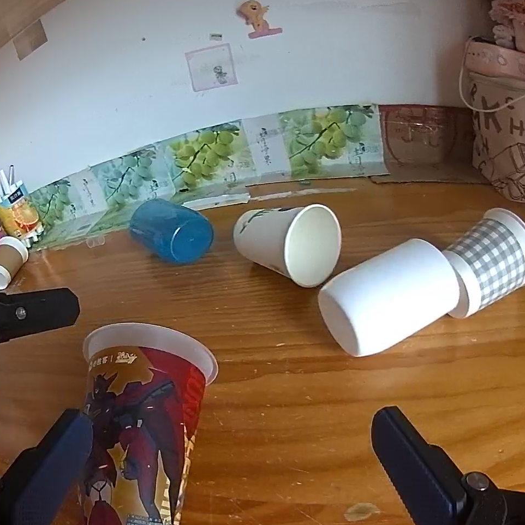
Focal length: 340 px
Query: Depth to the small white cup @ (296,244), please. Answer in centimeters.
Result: Around 26.8 cm.
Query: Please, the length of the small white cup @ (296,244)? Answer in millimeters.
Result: Around 95 mm.
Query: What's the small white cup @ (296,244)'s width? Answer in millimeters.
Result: Around 61 mm.
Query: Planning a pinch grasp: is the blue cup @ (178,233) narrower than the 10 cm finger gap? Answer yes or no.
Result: Yes.
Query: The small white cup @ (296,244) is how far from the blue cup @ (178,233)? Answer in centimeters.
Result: Around 13.9 cm.
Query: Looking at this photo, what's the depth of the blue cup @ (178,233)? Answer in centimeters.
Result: Around 34.8 cm.
